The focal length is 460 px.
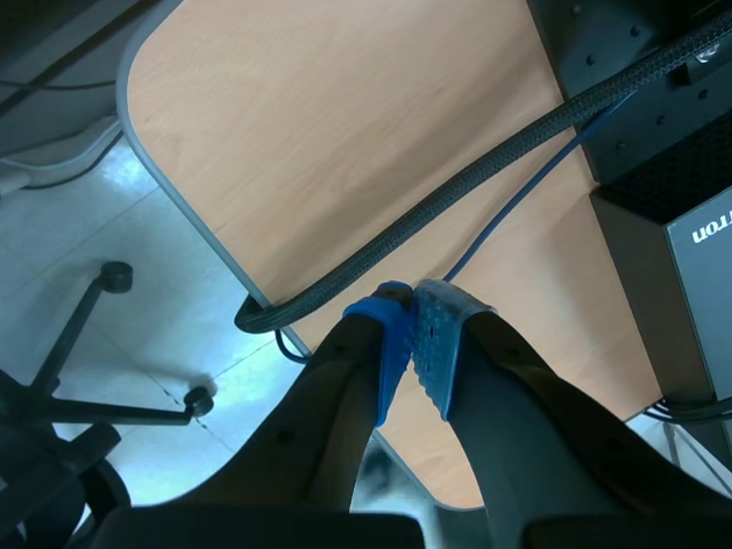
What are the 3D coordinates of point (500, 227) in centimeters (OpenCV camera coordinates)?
(9.2, -3.2, 31.2)

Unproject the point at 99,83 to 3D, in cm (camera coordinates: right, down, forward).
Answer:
(-32.3, -23.2, 55.8)

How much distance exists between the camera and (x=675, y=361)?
0.33 meters

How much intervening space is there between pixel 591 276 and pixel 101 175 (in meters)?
0.91

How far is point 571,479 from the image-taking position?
63 millimetres

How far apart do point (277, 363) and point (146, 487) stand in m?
0.54

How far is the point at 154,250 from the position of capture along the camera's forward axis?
968 millimetres

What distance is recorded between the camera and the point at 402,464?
38.1 centimetres

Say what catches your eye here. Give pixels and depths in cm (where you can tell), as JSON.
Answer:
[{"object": "cable", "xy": [462, 193]}, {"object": "wooden desktop", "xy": [345, 148], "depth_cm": 28.1}]

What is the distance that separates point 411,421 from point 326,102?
24.4 centimetres

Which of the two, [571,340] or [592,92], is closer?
[592,92]

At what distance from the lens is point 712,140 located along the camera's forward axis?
28.0cm

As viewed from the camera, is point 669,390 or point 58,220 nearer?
point 669,390

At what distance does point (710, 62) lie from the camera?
0.883ft

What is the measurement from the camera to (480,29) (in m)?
0.27

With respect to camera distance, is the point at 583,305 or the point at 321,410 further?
the point at 583,305

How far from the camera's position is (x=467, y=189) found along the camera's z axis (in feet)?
0.89

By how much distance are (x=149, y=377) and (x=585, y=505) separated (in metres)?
1.18
